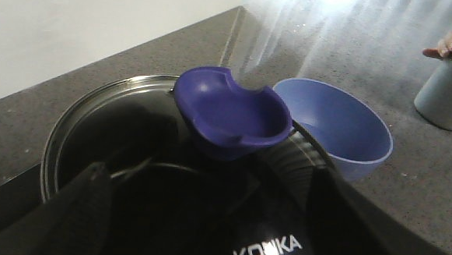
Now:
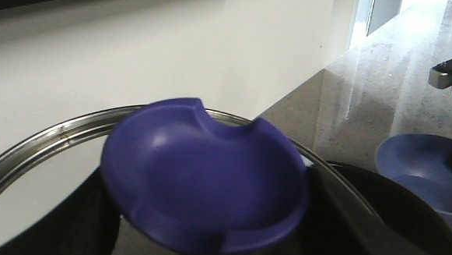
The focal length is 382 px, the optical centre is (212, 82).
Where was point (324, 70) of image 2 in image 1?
[240, 7]
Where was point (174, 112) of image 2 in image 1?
moved
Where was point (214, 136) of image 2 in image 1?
moved
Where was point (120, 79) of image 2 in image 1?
out of view
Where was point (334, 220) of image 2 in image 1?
on the gripper
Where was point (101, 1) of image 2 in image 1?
out of view
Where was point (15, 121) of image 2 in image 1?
out of view
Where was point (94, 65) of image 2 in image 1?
out of view
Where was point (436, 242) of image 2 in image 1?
on the gripper
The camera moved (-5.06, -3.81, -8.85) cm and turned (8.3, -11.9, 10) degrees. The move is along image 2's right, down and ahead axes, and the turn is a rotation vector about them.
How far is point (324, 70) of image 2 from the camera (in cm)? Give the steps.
In image 1: (240, 7)
Lens distortion: small
Without the rotation = (240, 7) rotated by (-8.3, 11.9, -10) degrees = (312, 51)
Disparity in y = 51 − 70 = -19 px
Pixels from centre = 51 − 82 = -31 px
Depth = (focal length × move down − pixels from centre × move ahead) / disparity = (382 × (-3.81) − (-31) × (-8.85)) / (-19) = (-1455.42 − 274.35) / (-19) = -1729.77 / (-19) = 91.0 cm
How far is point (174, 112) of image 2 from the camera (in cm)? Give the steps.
In image 1: it moved, so can't triangulate
Estimated depth ≈ 12.9 cm
